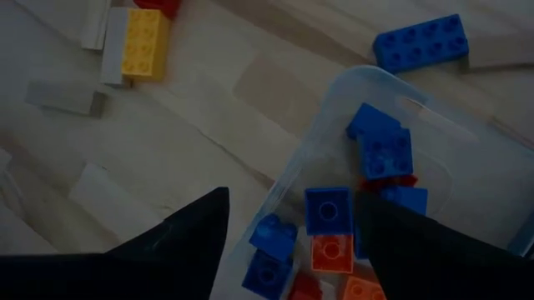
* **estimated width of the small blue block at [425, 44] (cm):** 3.4
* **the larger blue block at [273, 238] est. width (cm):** 3.1
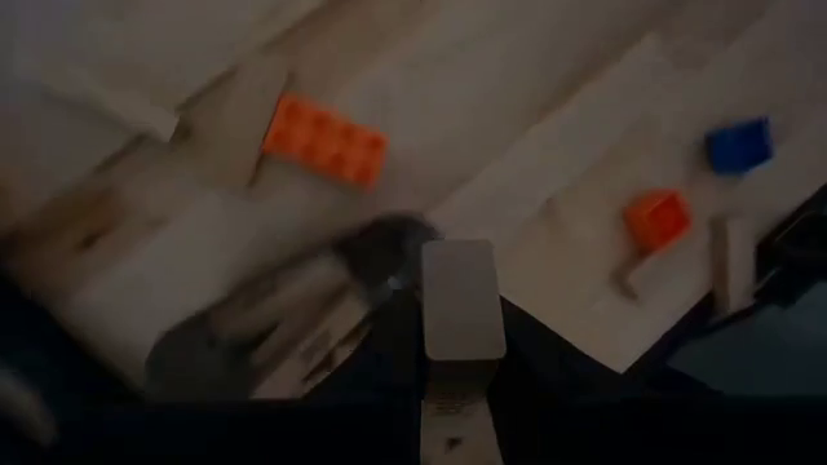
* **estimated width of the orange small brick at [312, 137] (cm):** 3.3
